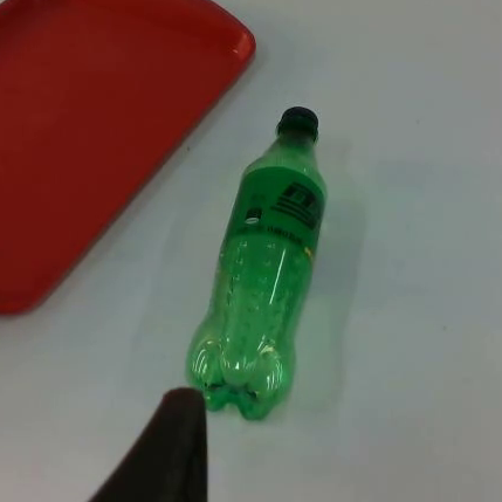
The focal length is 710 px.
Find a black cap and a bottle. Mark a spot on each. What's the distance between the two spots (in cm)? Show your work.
Black cap: pixel (298, 118), depth ≈ 53.1 cm
Bottle: pixel (241, 352), depth ≈ 40.1 cm
Gap across the image ≈ 16.0 cm
Depth gap = 53.1 - 40.1 = 13.0 cm
Distance = sqrt(gap across the image^2 + depth gap^2) = sqrt(16.0^2 + 13.0^2) = 20.6 cm
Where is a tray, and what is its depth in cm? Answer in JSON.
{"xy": [18, 139], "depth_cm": 58.7}
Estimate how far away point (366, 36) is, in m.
0.663
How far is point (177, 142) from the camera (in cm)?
56.5
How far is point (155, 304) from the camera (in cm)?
47.9
